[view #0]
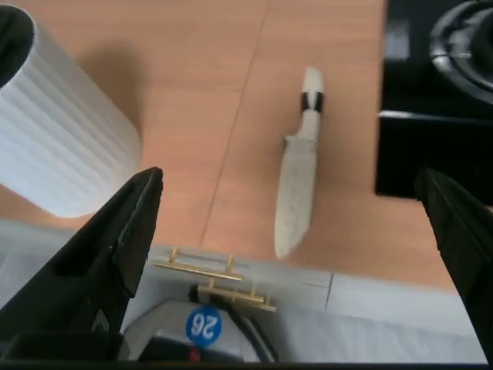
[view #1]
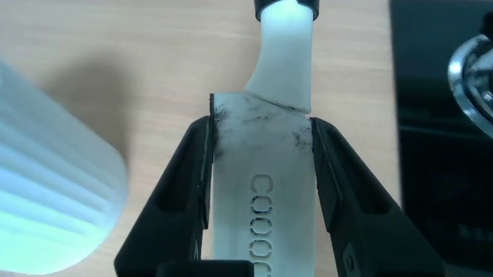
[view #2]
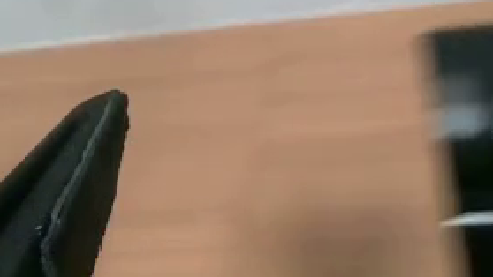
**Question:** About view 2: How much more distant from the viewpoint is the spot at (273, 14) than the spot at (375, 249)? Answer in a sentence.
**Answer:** Along the depth axis, the spot at (273, 14) lies beyond the spot at (375, 249) by 0.311 m.

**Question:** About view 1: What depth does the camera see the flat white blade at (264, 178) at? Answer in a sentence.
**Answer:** Seen from the camera, the flat white blade at (264, 178) lies at a depth of 0.120 m.

